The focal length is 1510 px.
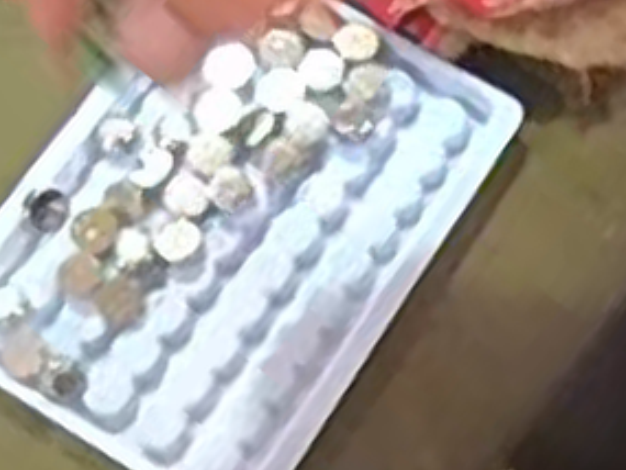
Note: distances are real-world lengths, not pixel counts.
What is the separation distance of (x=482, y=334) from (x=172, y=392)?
0.078 meters

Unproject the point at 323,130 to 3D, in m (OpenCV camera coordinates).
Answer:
(0.003, -0.027, 0.388)

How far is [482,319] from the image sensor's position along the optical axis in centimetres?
37.9

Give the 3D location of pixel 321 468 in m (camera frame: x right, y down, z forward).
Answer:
(0.002, 0.056, 0.365)

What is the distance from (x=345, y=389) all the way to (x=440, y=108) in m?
0.079

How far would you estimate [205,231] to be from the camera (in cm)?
38.1

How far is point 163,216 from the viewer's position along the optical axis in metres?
0.381

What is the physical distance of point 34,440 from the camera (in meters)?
0.370

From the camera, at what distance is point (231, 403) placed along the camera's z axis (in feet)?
1.212

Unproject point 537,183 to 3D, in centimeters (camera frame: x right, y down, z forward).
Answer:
(5.8, -1.3, 38.6)

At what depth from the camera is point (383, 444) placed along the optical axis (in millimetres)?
368

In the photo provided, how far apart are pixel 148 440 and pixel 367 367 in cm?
5.6

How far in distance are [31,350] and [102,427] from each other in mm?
26

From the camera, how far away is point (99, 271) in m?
0.378

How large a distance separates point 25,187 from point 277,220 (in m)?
0.063

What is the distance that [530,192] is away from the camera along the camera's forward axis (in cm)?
38.5

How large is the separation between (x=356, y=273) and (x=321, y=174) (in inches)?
1.09

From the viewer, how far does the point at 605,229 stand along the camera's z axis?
380mm
